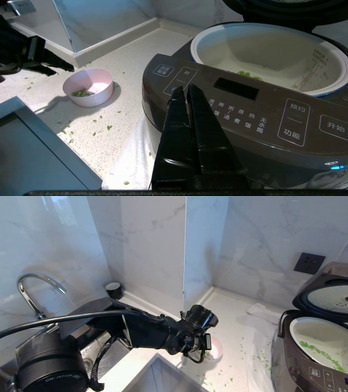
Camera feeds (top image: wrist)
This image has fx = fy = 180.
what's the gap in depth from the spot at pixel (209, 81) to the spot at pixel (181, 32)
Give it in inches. 22.0 in
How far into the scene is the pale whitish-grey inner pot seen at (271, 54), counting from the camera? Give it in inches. 15.1 in
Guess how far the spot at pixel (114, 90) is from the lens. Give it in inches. 18.8 in
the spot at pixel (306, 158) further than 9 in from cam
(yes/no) no
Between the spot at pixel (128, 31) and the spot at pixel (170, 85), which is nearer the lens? the spot at pixel (170, 85)
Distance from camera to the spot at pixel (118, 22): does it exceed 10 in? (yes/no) yes
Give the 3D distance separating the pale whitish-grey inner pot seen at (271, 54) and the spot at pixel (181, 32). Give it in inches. 17.6 in
